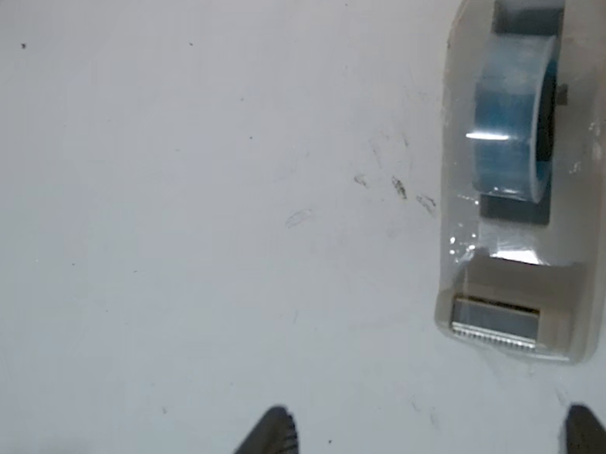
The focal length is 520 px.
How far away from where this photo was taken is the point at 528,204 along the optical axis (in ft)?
0.496

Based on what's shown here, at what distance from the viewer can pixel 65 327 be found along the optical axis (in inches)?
12.24

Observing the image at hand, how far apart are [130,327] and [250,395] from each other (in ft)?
0.255

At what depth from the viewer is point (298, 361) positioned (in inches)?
9.21

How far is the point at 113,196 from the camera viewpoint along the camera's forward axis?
31.0cm

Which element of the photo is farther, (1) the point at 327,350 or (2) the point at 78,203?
(2) the point at 78,203

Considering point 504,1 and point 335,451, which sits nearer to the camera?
point 504,1

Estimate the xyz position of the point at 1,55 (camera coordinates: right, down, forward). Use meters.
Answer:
(-0.197, -0.112, 0.392)

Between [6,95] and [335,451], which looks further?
[6,95]

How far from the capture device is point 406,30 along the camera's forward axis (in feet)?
0.740

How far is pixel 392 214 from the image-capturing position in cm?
21.7

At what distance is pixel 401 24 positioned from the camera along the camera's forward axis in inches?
8.94

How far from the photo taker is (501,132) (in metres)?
0.136

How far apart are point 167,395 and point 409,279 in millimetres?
127

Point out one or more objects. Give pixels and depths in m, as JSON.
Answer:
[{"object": "dispenser", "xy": [526, 171], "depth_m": 0.139}, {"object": "blue roll", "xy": [515, 122], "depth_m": 0.134}]

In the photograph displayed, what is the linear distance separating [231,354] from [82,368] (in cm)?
8.9

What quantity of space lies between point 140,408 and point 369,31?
0.639 ft

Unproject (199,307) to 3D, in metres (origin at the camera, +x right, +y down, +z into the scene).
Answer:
(-0.044, 0.033, 0.266)
